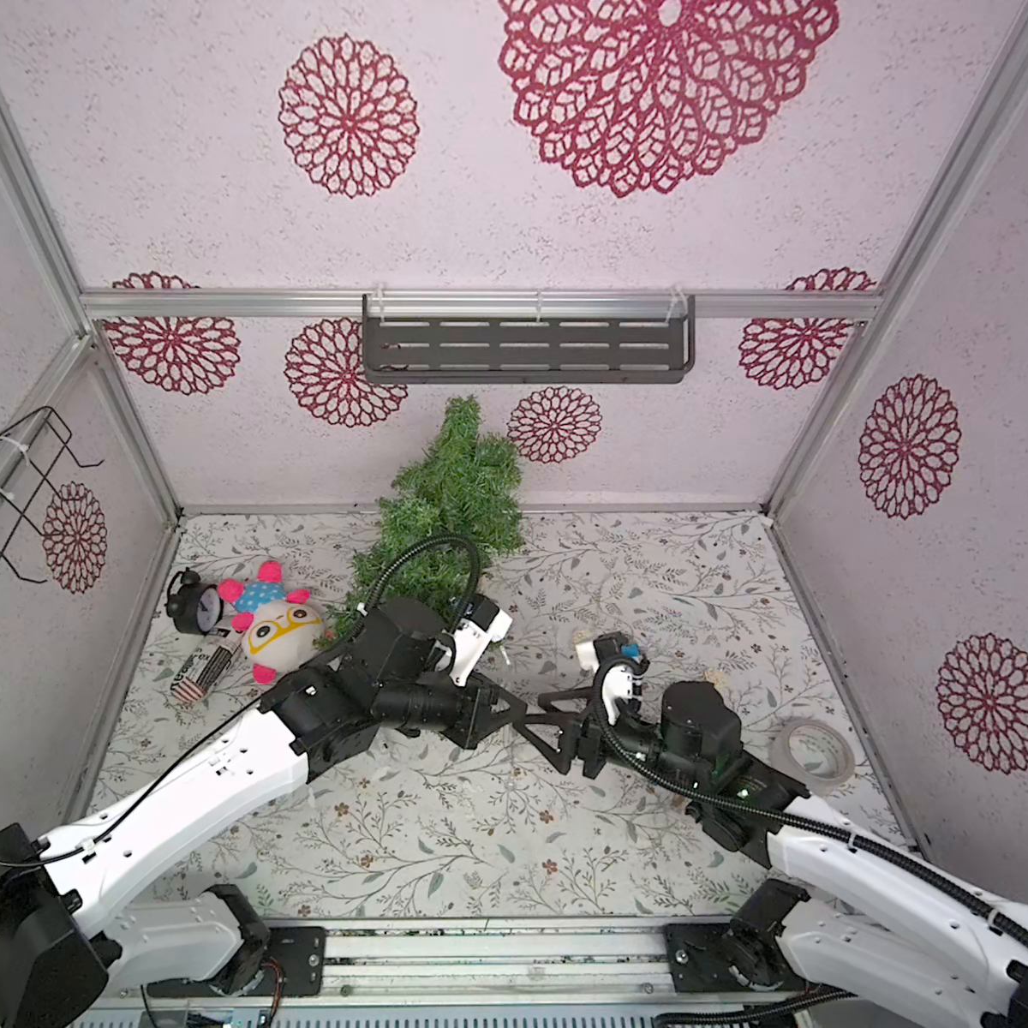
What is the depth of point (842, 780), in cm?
86.8
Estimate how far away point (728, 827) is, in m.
0.596
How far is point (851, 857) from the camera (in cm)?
51.9
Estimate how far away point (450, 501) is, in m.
0.914
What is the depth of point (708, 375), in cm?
106.9
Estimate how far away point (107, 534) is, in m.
1.062
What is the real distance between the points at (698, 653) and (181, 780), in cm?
83.4
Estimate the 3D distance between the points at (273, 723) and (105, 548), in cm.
71.2
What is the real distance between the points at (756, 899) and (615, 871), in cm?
18.1
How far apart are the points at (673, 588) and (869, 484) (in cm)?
34.2
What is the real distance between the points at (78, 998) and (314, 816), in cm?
43.7
